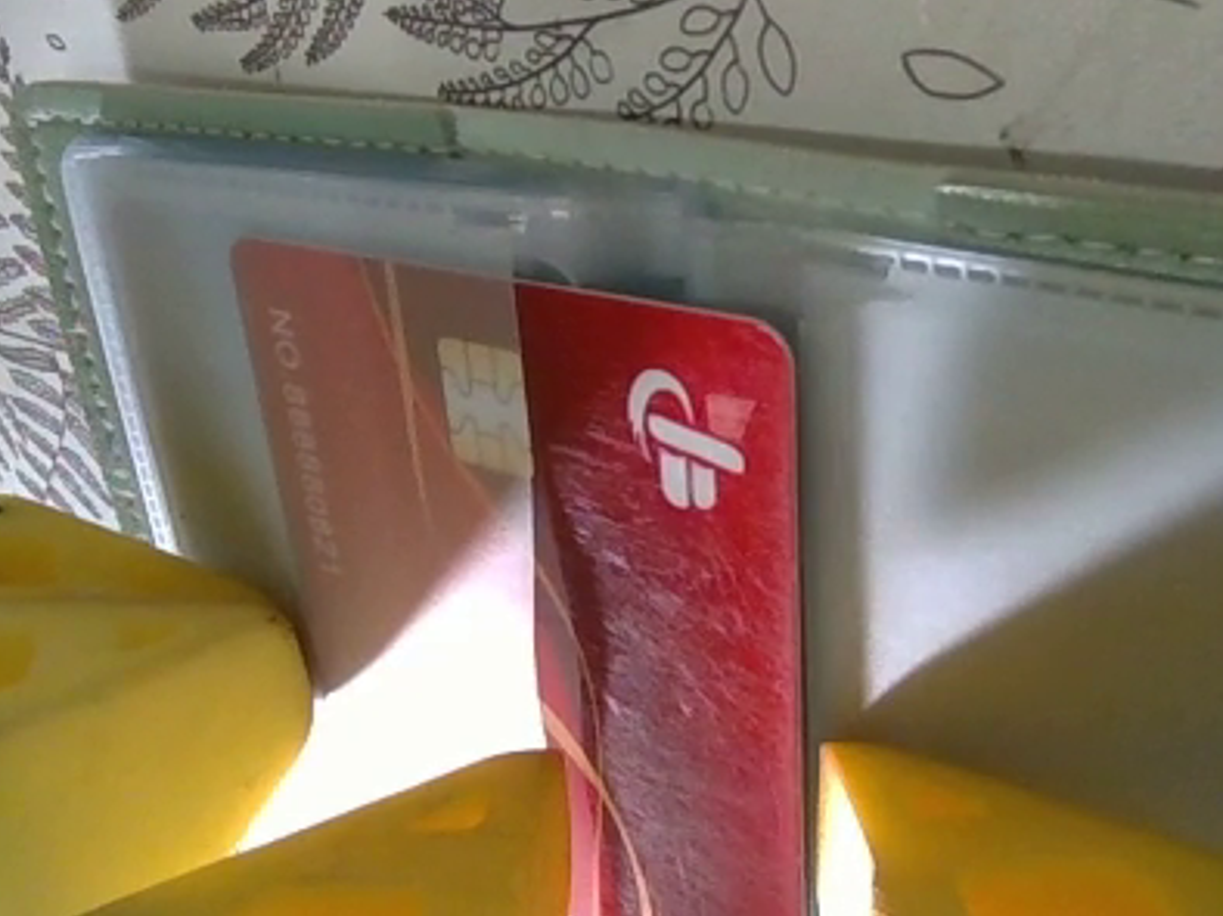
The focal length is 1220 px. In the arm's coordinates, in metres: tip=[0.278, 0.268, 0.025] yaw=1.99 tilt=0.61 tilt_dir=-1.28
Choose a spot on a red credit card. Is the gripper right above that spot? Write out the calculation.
Red credit card: pixel (417, 389)
Spot straight below the gripper: (739, 759)
Offset right in the image ≈ -0.030 m
Offset up in the image ≈ 0.026 m
Image right, in the arm's axes = (cos(yaw), sin(yaw)) = (cos(1.99), sin(1.99)) = (-0.407, 0.913)
Image up, in the arm's axes = (-sin(yaw), cos(yaw)) = (-0.913, -0.407)
Move = offset right × image right + offset up × image up = -0.030 × (-0.407, 0.913) + 0.026 × (-0.913, -0.407) = (-0.012, -0.038) m
New position = tip + move = (0.278, 0.268) + (-0.012, -0.038) = (0.266, 0.230) m
Distance to move = √((-0.012)² + (-0.038)²) = 0.040 m
Lined up (within 0.02 m)? 0.040 ≥ 0.02, so no
